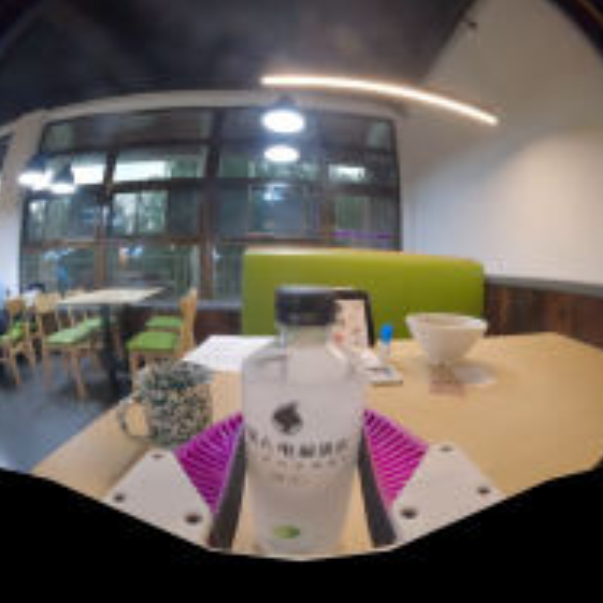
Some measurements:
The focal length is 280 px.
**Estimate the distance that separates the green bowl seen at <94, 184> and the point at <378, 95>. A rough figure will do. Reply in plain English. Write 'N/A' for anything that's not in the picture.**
N/A

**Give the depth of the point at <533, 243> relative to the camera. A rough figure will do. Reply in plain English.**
The point at <533, 243> appears at a camera distance of 1.1 m.

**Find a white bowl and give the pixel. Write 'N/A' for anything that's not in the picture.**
<446, 343>

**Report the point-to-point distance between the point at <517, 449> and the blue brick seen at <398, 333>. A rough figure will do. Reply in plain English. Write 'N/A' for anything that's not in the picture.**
N/A

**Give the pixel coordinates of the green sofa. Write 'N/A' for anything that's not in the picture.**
<407, 285>

